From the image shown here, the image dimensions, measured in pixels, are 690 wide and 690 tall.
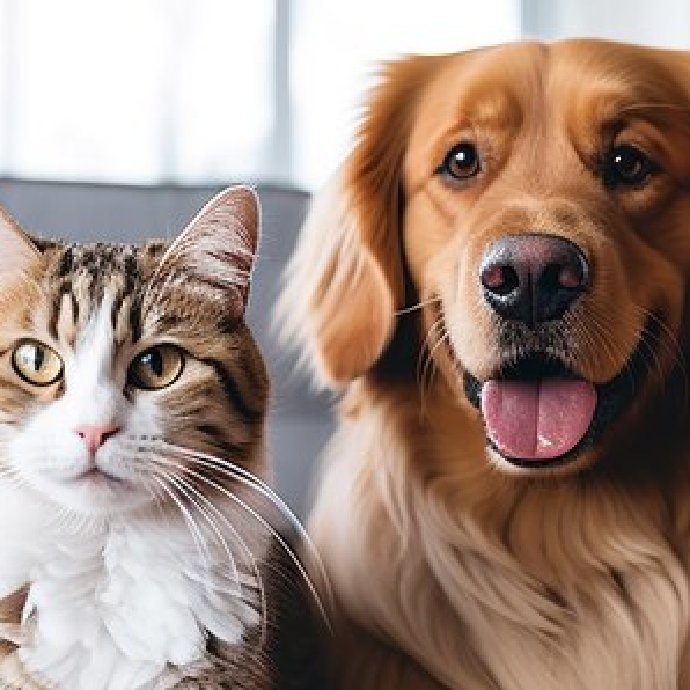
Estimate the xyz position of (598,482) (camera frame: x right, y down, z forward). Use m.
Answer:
(0.21, 0.12, 1.19)

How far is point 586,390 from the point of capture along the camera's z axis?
1.10 meters

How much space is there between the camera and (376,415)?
1.27 metres

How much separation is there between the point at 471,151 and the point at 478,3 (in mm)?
4452

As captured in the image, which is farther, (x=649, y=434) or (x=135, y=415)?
(x=649, y=434)

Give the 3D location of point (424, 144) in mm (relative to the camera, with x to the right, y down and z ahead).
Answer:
(68, -169, 1232)

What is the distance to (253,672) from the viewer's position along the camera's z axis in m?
1.05

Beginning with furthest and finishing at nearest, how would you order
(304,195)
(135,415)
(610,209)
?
(304,195) → (610,209) → (135,415)

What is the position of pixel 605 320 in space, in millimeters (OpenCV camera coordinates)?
(195, -18, 1075)

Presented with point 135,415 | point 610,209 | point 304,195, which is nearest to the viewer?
point 135,415

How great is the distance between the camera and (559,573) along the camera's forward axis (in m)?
1.20

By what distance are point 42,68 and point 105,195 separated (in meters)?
3.65

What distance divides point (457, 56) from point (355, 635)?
1.68 ft

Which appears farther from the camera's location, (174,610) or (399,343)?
(399,343)

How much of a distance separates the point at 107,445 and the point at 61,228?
704 millimetres

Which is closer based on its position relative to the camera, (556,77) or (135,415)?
(135,415)

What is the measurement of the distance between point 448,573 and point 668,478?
203mm

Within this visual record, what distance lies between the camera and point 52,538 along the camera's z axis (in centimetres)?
101

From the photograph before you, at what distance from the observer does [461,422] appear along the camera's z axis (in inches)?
47.9

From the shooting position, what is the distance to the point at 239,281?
3.46 feet

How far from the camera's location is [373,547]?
125cm

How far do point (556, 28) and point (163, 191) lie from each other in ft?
13.2

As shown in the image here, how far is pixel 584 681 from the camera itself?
117 cm
